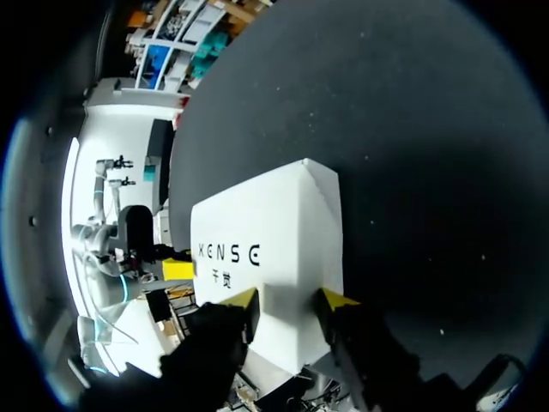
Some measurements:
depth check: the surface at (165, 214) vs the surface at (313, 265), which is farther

the surface at (165, 214)

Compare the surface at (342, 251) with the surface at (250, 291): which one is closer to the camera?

the surface at (250, 291)

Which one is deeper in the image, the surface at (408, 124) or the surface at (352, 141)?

the surface at (352, 141)

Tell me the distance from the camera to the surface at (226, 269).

5.9 inches

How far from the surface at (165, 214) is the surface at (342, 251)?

114.2 inches

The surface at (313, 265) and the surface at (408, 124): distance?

4.5 inches

